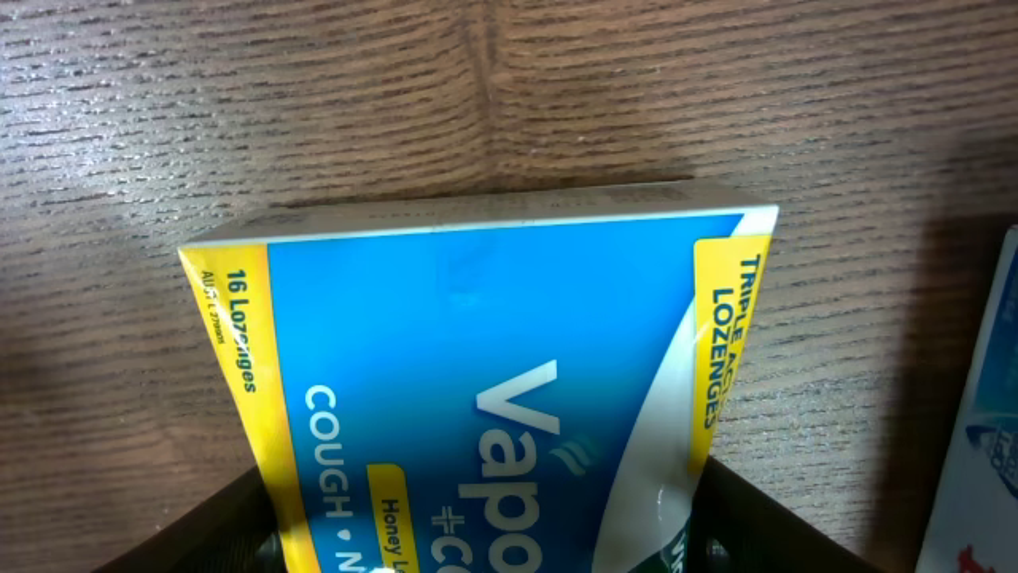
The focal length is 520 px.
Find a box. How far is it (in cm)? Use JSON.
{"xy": [479, 344], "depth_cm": 7.1}
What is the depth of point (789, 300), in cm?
10.3
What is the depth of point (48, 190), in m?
0.09
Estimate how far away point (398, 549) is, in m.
0.08
